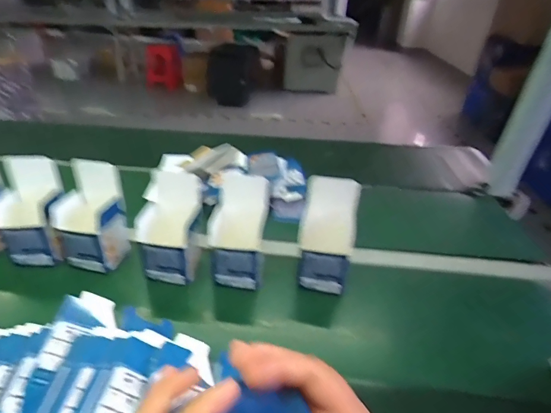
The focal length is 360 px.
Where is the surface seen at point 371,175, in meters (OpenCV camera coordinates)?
(0.297, -0.098, 1.155)

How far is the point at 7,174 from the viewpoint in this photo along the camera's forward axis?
0.623 m

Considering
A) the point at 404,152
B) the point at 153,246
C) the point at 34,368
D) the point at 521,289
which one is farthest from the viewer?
the point at 404,152

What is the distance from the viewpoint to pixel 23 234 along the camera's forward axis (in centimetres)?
60.1

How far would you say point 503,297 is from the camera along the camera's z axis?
71.7 cm

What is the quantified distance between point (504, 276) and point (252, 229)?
486 millimetres

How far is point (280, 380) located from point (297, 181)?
27.57 inches

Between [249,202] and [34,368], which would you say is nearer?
[34,368]

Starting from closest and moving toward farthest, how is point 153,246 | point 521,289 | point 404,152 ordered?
point 153,246 → point 521,289 → point 404,152

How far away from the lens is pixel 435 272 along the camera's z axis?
0.720 m

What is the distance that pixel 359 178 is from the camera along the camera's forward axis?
1.197 metres

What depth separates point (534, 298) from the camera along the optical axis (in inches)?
27.71

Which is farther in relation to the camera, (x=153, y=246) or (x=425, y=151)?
(x=425, y=151)

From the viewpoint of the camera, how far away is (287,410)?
0.232 metres

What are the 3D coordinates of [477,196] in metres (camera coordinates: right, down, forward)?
(0.478, -0.023, 0.901)

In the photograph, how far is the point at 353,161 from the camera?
1.191 metres

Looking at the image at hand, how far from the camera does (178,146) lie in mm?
1256

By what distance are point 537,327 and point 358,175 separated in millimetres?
620

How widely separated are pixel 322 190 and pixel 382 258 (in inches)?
9.08

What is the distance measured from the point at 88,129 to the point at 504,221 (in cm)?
124.1

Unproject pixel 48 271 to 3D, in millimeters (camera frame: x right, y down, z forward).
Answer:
(-423, 122, 637)

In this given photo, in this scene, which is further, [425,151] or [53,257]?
[425,151]

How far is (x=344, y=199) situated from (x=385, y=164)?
525 millimetres
